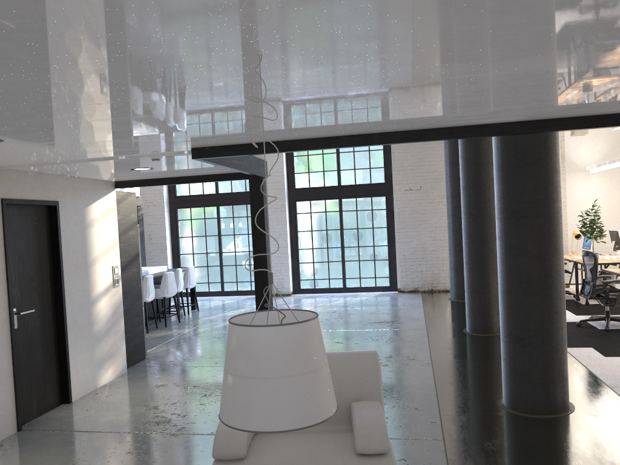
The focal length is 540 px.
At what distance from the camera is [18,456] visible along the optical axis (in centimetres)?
412

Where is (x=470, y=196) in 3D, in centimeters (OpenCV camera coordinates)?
(223, -61, 743)

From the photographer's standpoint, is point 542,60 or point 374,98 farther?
point 374,98

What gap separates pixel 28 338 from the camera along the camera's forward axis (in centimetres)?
492

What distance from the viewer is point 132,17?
5.03ft

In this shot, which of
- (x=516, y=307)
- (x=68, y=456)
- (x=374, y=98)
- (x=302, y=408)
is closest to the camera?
(x=302, y=408)

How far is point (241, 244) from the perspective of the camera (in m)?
13.1

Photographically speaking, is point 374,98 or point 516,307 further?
point 516,307

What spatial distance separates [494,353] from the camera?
640 centimetres

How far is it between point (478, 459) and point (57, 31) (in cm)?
351

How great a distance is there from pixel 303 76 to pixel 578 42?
105 centimetres

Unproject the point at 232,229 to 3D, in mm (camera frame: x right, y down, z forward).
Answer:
(-1882, -283, 13089)

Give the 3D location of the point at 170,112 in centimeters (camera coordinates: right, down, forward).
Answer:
(-73, -67, 280)

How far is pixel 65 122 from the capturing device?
292cm

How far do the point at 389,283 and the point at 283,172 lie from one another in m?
3.56

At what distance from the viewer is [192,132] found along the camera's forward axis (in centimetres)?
340

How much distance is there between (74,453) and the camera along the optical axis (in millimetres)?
4124

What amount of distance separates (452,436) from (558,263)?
1.63 meters

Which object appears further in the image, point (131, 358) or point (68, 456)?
point (131, 358)

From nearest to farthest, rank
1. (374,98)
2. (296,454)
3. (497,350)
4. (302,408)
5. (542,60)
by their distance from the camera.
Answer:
(302,408)
(542,60)
(374,98)
(296,454)
(497,350)

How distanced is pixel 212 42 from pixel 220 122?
4.45 feet

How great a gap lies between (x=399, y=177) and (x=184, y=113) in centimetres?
956

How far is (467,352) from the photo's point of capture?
6.55 m
